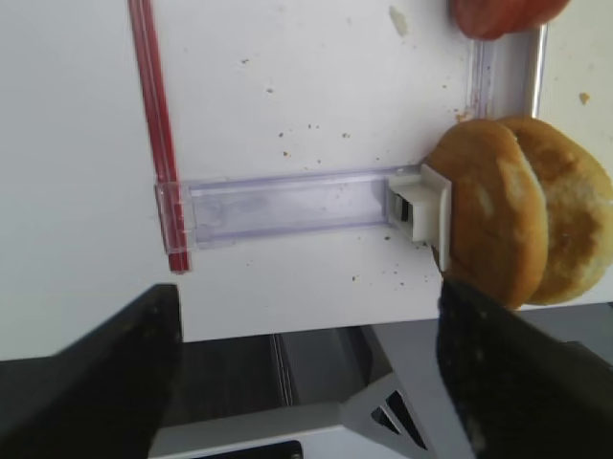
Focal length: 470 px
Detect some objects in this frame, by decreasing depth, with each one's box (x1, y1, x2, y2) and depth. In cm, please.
red stick: [128, 0, 190, 273], 22.4 cm
round brown bread: [499, 118, 613, 304], 18.9 cm
round brown bread: [426, 120, 547, 309], 18.6 cm

